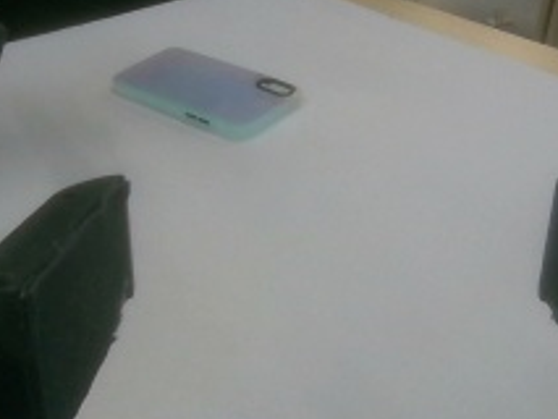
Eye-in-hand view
Of the spot at (485,218) and the phone case seen at (210,90), the one in front from the camera's view is the spot at (485,218).
The spot at (299,14) sits deeper in the scene than the spot at (155,127), by 16.3 centimetres.
The actual distance between the spot at (299,14) and the spot at (485,218) is close to 33.8 centimetres.
Depth-wise, the spot at (485,35) exceeds the spot at (352,257) by 26.5 centimetres.
Seen from the camera, the spot at (381,299) lies at a depth of 27.1 centimetres.
